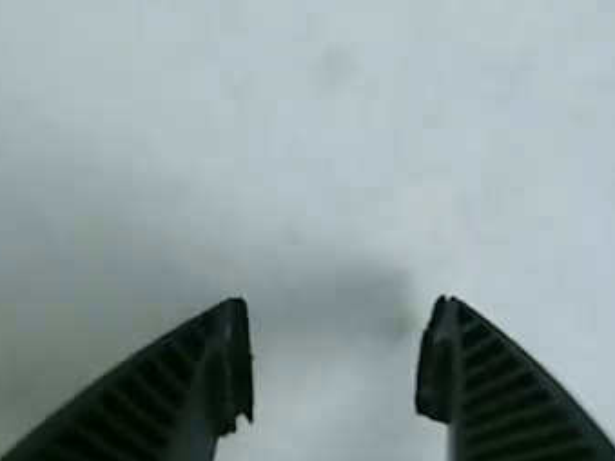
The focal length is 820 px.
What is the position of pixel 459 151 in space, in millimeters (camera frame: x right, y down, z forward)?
(24, -12, 129)

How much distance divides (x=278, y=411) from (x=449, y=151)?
0.054 meters

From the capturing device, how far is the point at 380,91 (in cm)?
12.4

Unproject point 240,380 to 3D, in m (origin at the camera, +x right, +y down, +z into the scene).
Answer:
(-0.010, 0.023, 0.124)

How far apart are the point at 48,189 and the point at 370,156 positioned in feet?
0.163

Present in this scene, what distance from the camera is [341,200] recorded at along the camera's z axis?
0.427ft

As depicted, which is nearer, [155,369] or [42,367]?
[155,369]

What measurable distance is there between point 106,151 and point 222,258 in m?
0.025

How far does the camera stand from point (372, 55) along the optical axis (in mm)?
122

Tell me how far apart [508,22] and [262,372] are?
0.229 feet

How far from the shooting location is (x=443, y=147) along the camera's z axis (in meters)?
0.129

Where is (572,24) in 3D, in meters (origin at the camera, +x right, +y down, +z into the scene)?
(0.040, -0.031, 0.124)

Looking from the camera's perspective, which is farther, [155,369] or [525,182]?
[525,182]

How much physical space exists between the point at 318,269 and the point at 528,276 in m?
0.036

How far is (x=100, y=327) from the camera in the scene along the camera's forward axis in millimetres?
132

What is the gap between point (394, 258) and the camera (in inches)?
5.31

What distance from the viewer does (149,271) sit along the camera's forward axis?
0.130m

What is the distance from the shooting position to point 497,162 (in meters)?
0.131

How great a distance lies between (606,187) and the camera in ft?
0.442

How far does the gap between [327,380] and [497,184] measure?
1.75 inches
